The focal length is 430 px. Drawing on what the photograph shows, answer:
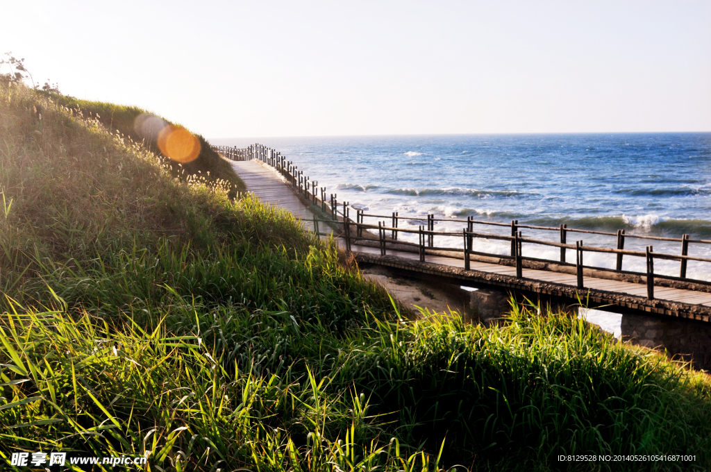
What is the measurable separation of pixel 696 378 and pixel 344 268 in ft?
16.7

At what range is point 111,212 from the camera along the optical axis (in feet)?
21.8

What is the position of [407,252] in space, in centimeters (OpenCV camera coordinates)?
(162, 51, 1352)

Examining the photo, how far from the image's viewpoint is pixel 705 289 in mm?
8680

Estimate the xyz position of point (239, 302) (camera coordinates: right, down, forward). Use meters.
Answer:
(-1.44, 0.82, 5.38)

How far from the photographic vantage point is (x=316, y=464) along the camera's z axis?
2.89 m

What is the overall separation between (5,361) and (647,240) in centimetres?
3012

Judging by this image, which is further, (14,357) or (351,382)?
(351,382)

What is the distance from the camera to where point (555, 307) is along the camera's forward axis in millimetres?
9320

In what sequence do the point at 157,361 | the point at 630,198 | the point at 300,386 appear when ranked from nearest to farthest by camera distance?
the point at 157,361 < the point at 300,386 < the point at 630,198

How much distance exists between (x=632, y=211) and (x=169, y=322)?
134 ft

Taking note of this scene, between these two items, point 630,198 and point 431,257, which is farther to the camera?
point 630,198

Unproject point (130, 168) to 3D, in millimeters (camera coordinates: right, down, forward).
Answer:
(-4266, -1286, 8219)

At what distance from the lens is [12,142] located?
24.2 ft

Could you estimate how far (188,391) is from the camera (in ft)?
10.8

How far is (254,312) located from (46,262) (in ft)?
8.82

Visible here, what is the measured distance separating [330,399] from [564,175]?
209 ft

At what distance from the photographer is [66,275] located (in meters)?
5.34

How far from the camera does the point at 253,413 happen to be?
131 inches

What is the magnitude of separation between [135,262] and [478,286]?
758 cm

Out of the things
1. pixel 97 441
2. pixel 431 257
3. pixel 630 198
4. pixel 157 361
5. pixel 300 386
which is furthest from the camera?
pixel 630 198

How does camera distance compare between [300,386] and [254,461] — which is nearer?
[254,461]

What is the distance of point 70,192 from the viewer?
265 inches
